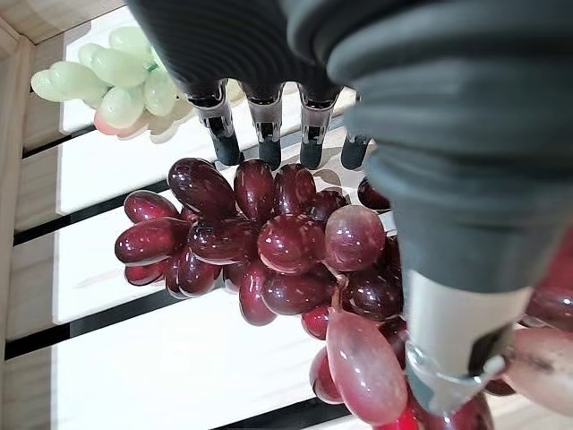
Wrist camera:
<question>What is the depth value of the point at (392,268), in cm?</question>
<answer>11.0 centimetres</answer>
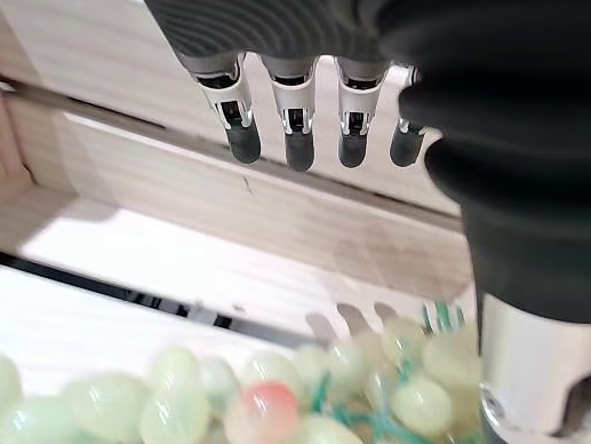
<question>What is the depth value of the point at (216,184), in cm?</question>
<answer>26.1 centimetres</answer>
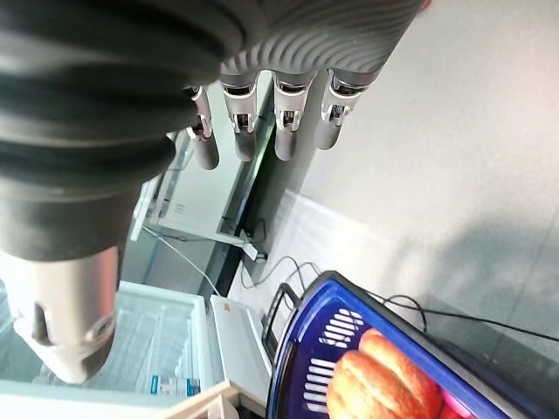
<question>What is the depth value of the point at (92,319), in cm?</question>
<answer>7.3 centimetres</answer>
